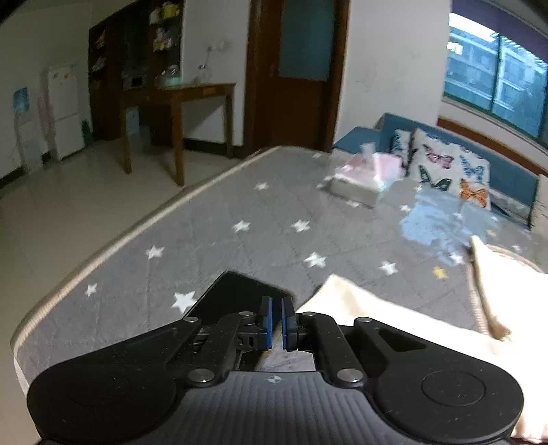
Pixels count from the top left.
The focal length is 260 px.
Does the surface at (170, 195) lie farther from the camera than the surface at (216, 320)? Answer yes or no. Answer: Yes.
Find the distance between the surface at (349, 210) and the camera. Answer: 0.39 meters.
What is the Euclidean distance between the surface at (224, 312) and the surface at (170, 195)? Answer: 1.82 meters.
Let me know how far beyond the surface at (224, 312) the surface at (136, 85) sits along the viewing direction. Answer: 2.61 meters.
Which object has the greater depth, the surface at (327, 125) or the surface at (414, 45)? Answer: The surface at (327, 125).
What's the as-the-crow-flies distance from the surface at (327, 125) to the surface at (349, 210)? Answer: 1.86 meters.
